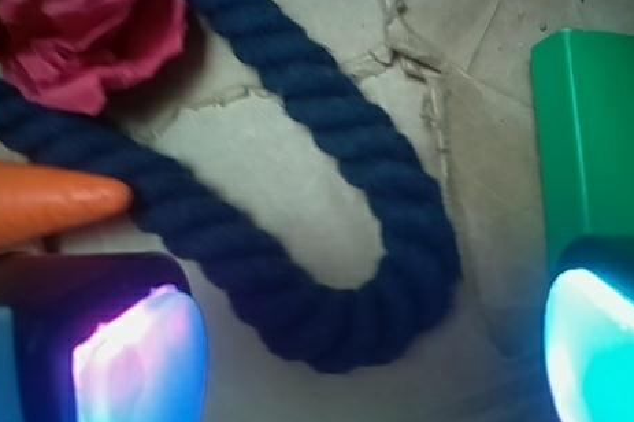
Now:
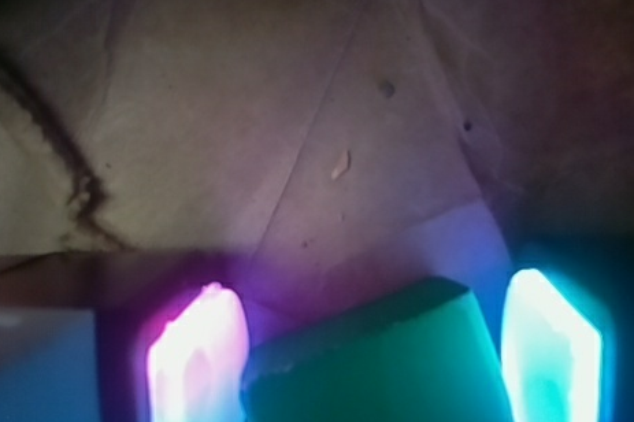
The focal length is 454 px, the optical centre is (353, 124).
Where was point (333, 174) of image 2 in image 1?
[517, 17]
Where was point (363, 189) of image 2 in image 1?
[531, 27]
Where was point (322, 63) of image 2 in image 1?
out of view
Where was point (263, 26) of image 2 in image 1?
out of view
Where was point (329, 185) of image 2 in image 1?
[514, 23]
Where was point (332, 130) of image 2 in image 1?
out of view
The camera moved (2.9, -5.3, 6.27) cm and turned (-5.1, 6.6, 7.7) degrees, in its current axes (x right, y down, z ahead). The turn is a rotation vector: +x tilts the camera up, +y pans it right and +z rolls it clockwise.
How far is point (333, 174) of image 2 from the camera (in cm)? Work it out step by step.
Match in image 1: (517, 17)
Lens distortion: small
With the camera's turn undone = (517, 17) rotated by (5.1, -6.6, -7.7) degrees = (445, -40)
Shift in y = -40 - 174 = -214 px
Pixels from centre = -40 - 124 = -164 px
Depth = (focal length * move down - pixels from centre * move ahead) / shift = (454 * (-5.3) - (-164) * 6.27) / (-214) = (-2406.2 - (-1028.28)) / (-214) = -1377.92 / (-214) = 6.4 cm
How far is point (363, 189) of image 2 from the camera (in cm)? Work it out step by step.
Match in image 1: (531, 27)
Lens distortion: small
With the camera's turn undone = (531, 27) rotated by (5.1, -6.6, -7.7) degrees = (460, -31)
Shift in y = -31 - 189 = -220 px
Pixels from centre = -31 - 124 = -155 px
Depth = (focal length * move down - pixels from centre * move ahead) / shift = (454 * (-5.3) - (-155) * 6.27) / (-220) = (-2406.2 - (-971.85)) / (-220) = -1434.35 / (-220) = 6.5 cm
